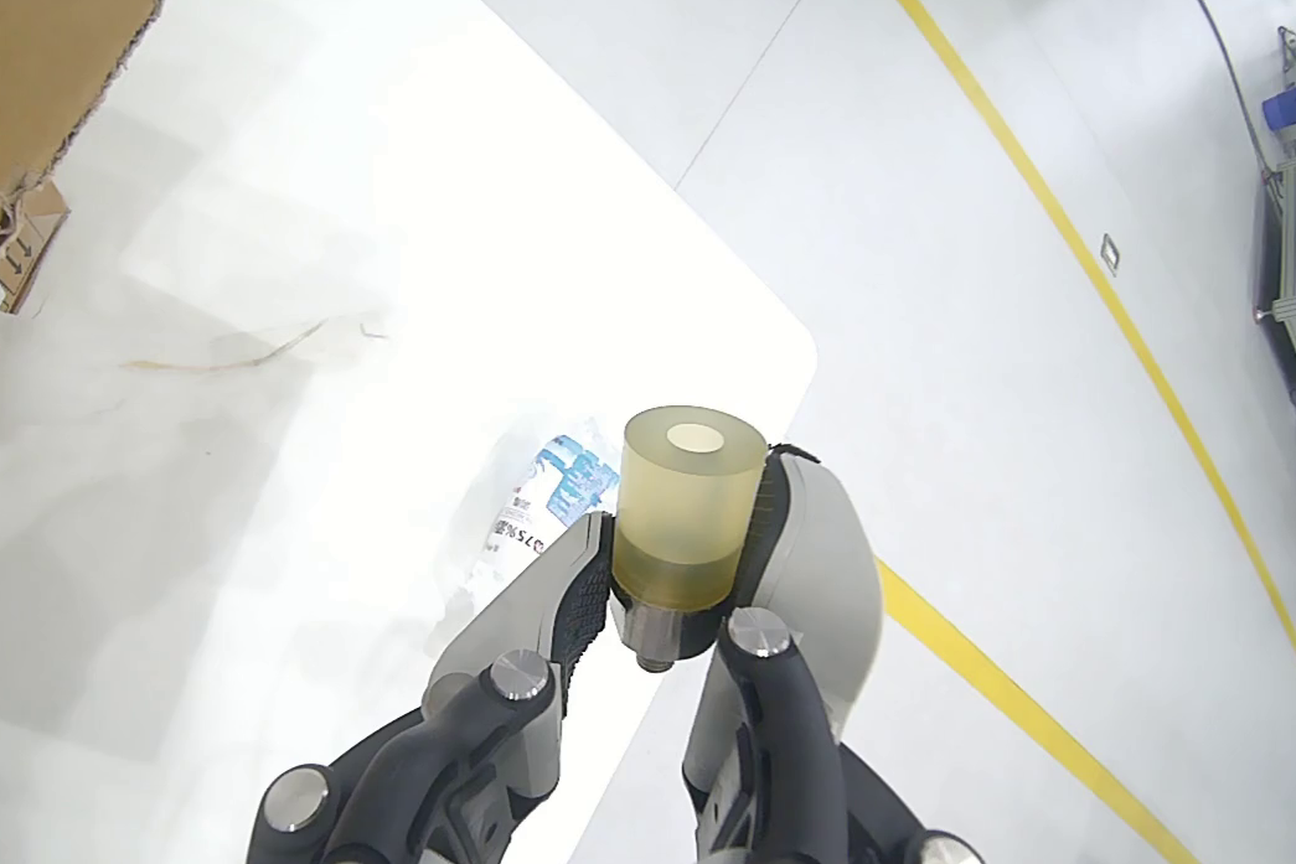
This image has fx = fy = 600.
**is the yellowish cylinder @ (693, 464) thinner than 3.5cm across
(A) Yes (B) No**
A

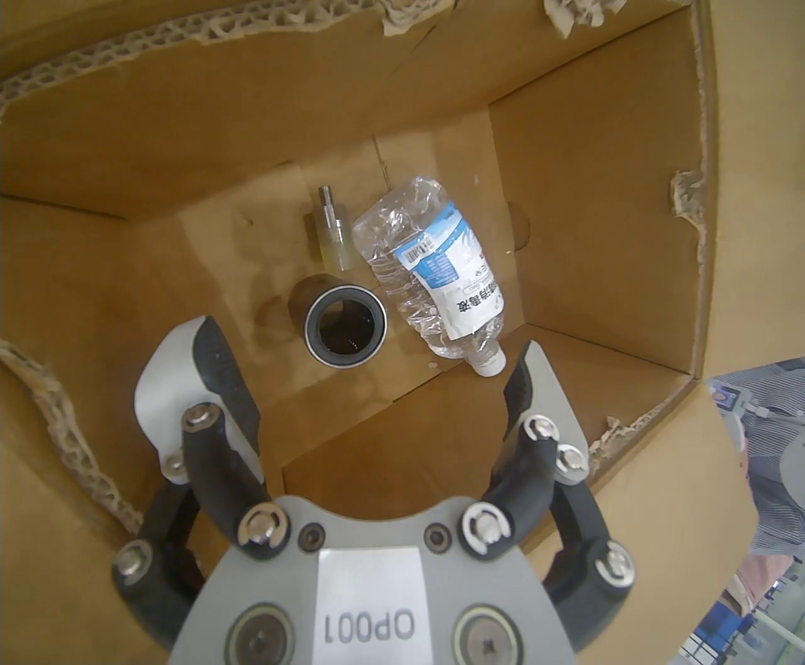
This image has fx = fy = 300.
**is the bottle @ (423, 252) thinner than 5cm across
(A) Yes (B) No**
B

